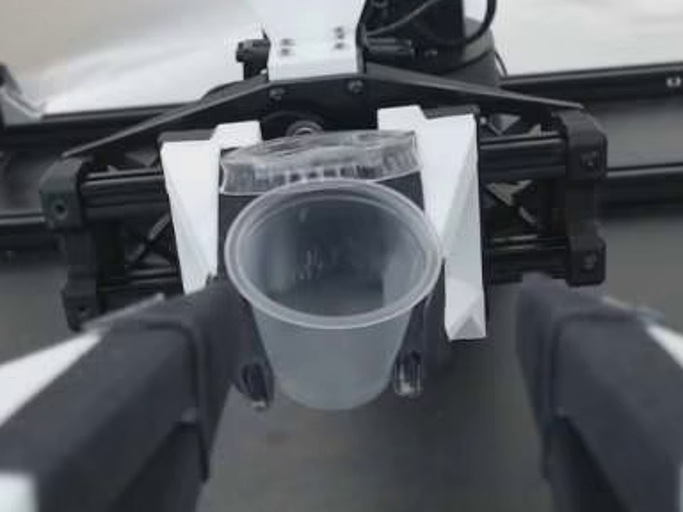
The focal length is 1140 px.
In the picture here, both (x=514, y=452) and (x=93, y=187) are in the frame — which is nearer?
(x=93, y=187)

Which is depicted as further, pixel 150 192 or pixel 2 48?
pixel 2 48

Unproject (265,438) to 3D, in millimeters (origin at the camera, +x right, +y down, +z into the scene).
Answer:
(-36, 87, 535)

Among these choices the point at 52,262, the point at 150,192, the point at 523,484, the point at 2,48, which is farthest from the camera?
the point at 2,48

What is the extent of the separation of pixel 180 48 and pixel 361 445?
1.642 feet

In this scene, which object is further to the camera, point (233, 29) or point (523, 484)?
point (233, 29)

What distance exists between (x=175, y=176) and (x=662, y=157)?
0.507 metres

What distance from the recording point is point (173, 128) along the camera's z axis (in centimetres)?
33.7

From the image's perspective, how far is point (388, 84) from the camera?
331 millimetres

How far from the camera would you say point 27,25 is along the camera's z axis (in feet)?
2.941

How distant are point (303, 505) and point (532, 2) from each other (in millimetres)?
584

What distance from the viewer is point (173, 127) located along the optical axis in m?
0.336

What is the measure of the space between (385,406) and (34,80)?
0.506 m

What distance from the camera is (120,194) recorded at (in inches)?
13.12

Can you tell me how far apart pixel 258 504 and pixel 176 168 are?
231 mm

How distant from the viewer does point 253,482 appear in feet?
1.659

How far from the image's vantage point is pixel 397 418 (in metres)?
0.537

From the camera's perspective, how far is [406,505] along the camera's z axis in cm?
48.2

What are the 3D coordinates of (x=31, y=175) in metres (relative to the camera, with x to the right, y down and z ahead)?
(-0.230, -0.060, 0.845)

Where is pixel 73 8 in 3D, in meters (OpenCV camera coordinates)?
(-0.209, -0.194, 0.897)

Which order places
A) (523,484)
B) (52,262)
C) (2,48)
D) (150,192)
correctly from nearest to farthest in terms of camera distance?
(150,192) → (523,484) → (52,262) → (2,48)

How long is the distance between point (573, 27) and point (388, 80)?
633 mm

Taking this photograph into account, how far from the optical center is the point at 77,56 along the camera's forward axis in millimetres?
918
